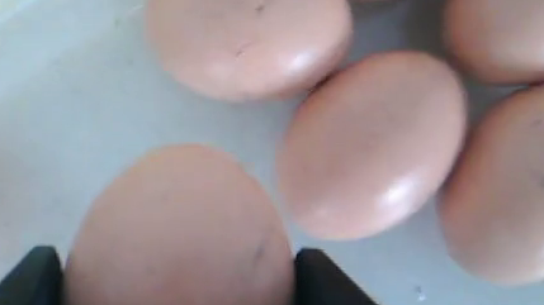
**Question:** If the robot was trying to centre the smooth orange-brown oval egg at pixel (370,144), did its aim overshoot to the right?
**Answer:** no

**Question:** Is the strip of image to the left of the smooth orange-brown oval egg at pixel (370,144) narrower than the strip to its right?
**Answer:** no

